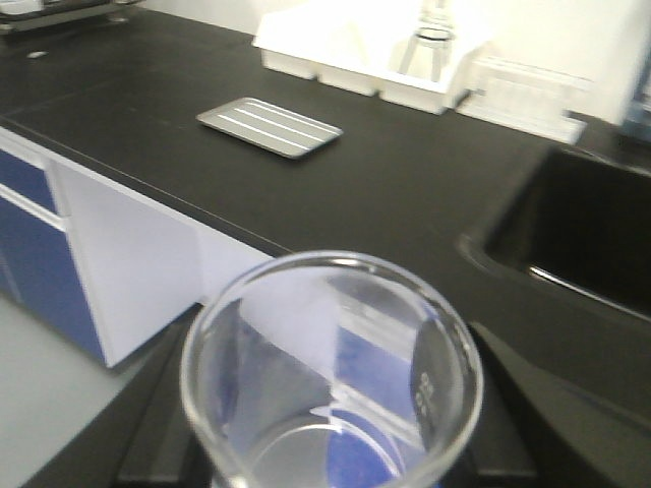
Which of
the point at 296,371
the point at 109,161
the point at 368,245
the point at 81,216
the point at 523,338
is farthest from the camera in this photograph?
the point at 81,216

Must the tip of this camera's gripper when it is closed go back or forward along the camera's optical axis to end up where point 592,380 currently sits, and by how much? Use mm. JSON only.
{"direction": "forward", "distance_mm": 378}

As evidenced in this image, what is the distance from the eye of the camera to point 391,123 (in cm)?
99.0

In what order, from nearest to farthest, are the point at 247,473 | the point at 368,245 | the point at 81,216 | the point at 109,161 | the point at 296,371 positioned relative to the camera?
the point at 247,473
the point at 296,371
the point at 368,245
the point at 109,161
the point at 81,216

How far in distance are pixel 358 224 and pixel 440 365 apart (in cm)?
59.3

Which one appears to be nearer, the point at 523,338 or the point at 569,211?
the point at 523,338

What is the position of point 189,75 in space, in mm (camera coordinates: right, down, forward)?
(-309, -350, 1154)

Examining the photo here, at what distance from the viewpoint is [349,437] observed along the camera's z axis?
0.133m

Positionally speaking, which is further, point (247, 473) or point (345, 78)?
point (345, 78)

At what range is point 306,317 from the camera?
0.421 feet

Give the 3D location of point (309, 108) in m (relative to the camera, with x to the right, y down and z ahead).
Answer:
(-0.033, -0.248, 1.031)

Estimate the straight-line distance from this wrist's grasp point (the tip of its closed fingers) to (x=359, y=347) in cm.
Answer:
1.6

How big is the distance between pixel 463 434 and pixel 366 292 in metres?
0.041

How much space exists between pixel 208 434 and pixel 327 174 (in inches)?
29.07

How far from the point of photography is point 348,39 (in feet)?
3.863

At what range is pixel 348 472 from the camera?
0.132 metres

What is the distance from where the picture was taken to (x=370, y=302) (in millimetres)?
123

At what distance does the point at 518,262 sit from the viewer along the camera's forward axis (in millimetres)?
967

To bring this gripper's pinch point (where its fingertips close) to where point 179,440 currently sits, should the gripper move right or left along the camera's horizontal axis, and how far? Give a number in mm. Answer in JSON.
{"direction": "left", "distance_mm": 27}

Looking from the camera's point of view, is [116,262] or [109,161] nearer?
[109,161]

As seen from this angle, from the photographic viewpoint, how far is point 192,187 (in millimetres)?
774

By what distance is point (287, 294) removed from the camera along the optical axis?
0.125 m

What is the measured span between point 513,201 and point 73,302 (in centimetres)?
100.9

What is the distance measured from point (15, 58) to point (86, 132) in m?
0.478

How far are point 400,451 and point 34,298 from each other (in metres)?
1.478

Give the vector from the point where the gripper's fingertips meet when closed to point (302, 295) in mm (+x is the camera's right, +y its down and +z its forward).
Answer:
(-6, -14, 5)

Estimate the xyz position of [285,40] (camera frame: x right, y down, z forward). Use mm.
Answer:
(-98, -461, 1233)
